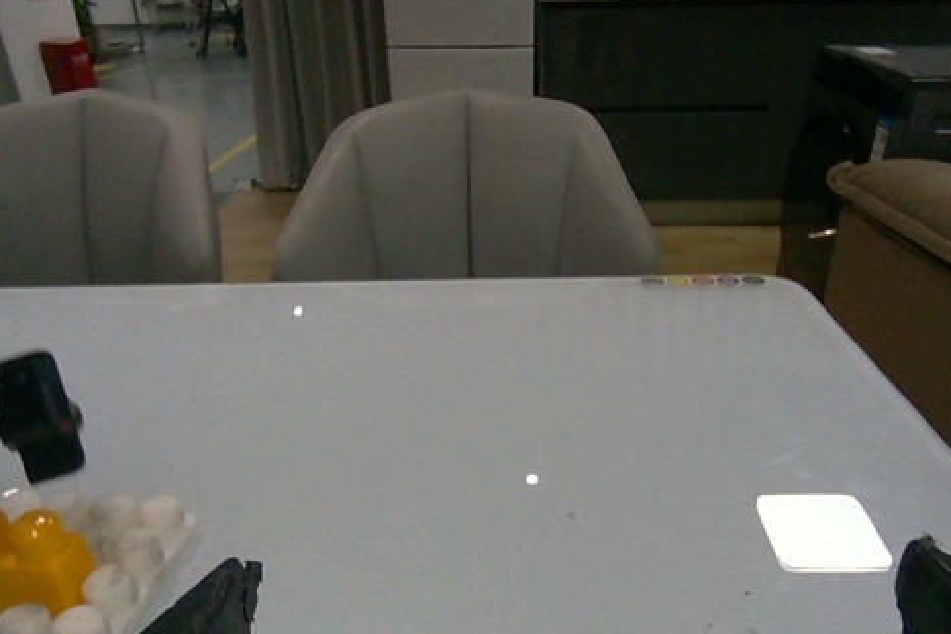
The block at 20,556 lies ahead of the gripper tips, along the gripper axis, by 0.235 m.
With respect to the gripper tips, the lateral displacement of the block at 20,556 is 0.252 m to the left.
